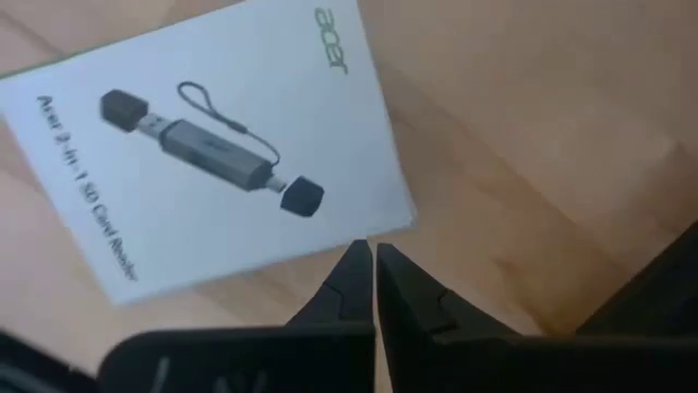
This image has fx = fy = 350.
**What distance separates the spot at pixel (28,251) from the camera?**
14.1 centimeters.

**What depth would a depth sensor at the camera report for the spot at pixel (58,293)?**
14.6 centimeters.

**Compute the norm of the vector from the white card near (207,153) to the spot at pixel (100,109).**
3.6 centimeters.

